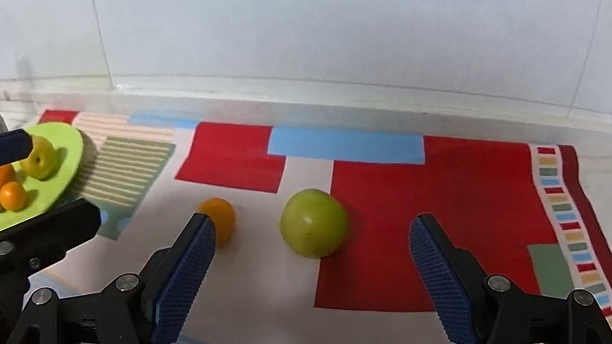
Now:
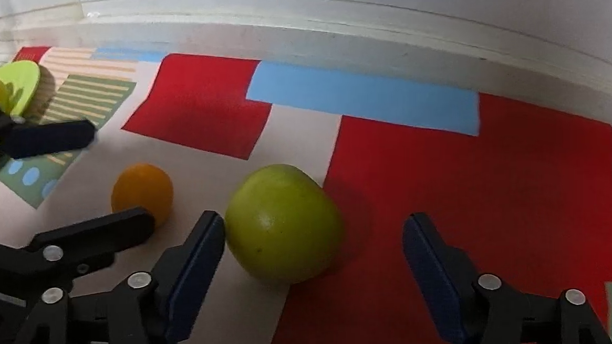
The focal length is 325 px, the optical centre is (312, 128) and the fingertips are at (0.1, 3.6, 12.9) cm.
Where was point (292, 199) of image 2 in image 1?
[323, 202]
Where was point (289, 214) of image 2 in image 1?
[322, 210]
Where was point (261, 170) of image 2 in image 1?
[299, 193]
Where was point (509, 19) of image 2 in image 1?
[442, 83]
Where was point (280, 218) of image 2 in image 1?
[317, 218]
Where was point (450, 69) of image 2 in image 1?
[402, 122]
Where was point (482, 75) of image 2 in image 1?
[425, 124]
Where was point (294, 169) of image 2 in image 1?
[319, 191]
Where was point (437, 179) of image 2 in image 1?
[400, 192]
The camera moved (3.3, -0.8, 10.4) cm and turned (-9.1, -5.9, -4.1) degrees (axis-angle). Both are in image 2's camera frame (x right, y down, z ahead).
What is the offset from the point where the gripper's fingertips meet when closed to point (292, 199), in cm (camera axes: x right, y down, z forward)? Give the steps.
Match in image 1: (323, 202)
Lens distortion: small
Corrected for the turn = (323, 202) rotated by (9.1, 5.9, 4.1) degrees = (353, 151)
Parallax in x = 353 - 292 = 61 px
Pixels from centre = 353 - 312 = 41 px
Depth = (focal length * move right - pixels from centre * move ahead) / parallax = (325 * 3.3 - 41 * 10.4) / 61 = (1072.5 - 426.4) / 61 = 646.1 / 61 = 10.6 cm
Right of the camera = (x - centre x) * depth / focal length = (292 - 312) * 10.6 / 325 = -0.7 cm
Down from the camera = (y - centre y) * depth / focal length = (199 - 128) * 10.6 / 325 = 2.3 cm
Offset = (right, down, depth) - fingertips = (-0.7, 2.3, 10.6) - (0.1, 3.6, 12.9) = (-0.8, -1.3, -2.3) cm
Between the fingers? no
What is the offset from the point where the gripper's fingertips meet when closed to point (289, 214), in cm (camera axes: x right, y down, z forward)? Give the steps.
Match in image 1: (322, 210)
Lens distortion: small
Corrected for the turn = (322, 210) rotated by (9.1, 5.9, 4.1) degrees = (351, 159)
Parallax in x = 351 - 289 = 62 px
Pixels from centre = 351 - 312 = 39 px
Depth = (focal length * move right - pixels from centre * move ahead) / parallax = (325 * 3.3 - 39 * 10.4) / 62 = (1072.5 - 405.6) / 62 = 666.9 / 62 = 10.8 cm
Right of the camera = (x - centre x) * depth / focal length = (289 - 312) * 10.8 / 325 = -0.8 cm
Down from the camera = (y - centre y) * depth / focal length = (214 - 128) * 10.8 / 325 = 2.9 cm
Offset = (right, down, depth) - fingertips = (-0.8, 2.9, 10.8) - (0.1, 3.6, 12.9) = (-0.9, -0.7, -2.1) cm
Between the fingers? maybe
